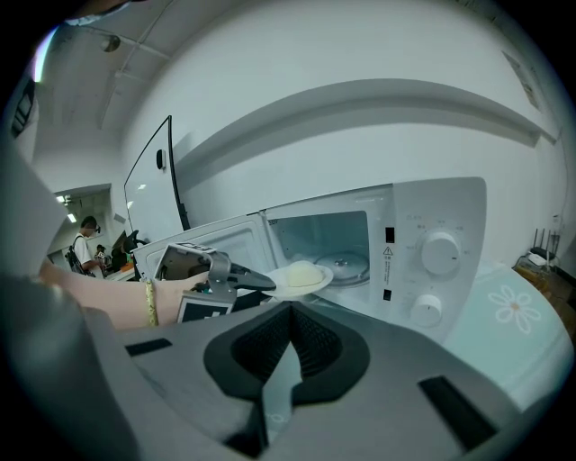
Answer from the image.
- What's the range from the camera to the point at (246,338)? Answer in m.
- The depth is 0.060 m.
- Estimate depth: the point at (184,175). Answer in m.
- It's roughly 0.904 m from the lens.
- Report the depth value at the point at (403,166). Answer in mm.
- Looks like 490 mm.
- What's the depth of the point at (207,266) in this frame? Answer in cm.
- 19.3 cm.
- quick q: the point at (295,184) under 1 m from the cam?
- Yes
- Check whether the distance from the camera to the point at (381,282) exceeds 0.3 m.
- No
